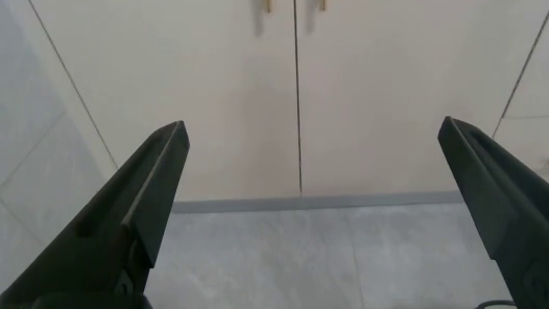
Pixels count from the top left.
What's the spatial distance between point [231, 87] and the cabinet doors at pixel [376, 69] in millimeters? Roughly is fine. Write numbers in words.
two hundred fifty-two millimetres
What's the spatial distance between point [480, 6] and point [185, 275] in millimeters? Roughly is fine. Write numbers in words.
seven hundred seventy-nine millimetres
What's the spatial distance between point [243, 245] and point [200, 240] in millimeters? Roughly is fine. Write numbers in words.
one hundred ten millimetres
